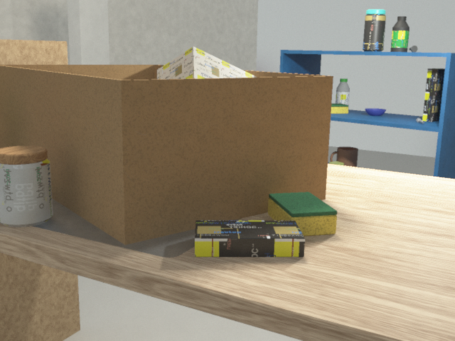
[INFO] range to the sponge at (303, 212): 75.1 cm.
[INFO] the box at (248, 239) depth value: 67.2 cm.
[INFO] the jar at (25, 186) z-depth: 75.8 cm.
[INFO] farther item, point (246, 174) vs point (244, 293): Point (246, 174).
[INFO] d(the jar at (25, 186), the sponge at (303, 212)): 40.1 cm.
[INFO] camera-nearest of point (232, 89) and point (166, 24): Point (232, 89).
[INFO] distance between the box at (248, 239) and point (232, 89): 23.2 cm.
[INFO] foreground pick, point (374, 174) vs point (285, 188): Point (285, 188).
